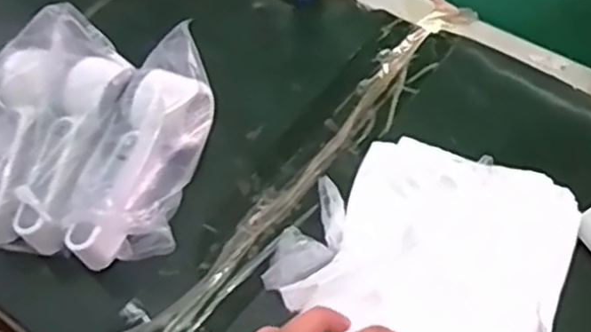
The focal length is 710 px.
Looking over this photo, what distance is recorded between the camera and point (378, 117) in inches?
23.14

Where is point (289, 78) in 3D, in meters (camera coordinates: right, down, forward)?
(-0.004, -0.078, 0.639)

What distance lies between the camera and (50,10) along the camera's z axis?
0.598m

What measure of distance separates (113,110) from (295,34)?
187 mm

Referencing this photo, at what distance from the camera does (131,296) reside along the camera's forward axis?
21.38 inches

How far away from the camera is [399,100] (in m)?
0.593

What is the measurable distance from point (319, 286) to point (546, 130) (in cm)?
23.2

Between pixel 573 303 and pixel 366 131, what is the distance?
212 mm

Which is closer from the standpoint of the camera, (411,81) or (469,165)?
(469,165)

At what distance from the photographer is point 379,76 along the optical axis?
0.618 meters

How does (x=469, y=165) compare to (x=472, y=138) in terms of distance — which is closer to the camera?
(x=469, y=165)

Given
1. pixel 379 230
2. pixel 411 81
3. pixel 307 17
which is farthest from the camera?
pixel 307 17

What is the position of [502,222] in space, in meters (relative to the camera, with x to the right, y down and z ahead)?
(0.144, 0.039, 0.476)

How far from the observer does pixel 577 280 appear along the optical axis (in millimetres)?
490

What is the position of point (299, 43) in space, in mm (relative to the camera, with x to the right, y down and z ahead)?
(6, -114, 662)

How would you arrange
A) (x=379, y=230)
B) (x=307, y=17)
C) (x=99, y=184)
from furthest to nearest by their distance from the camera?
(x=307, y=17), (x=99, y=184), (x=379, y=230)

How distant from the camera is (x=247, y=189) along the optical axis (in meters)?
0.579

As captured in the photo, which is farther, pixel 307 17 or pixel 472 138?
pixel 307 17

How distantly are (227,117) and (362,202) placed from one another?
18.1 centimetres

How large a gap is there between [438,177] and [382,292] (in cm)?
9.9

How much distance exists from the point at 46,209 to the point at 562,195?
0.373 meters

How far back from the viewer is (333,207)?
479mm

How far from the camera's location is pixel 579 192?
50.1cm
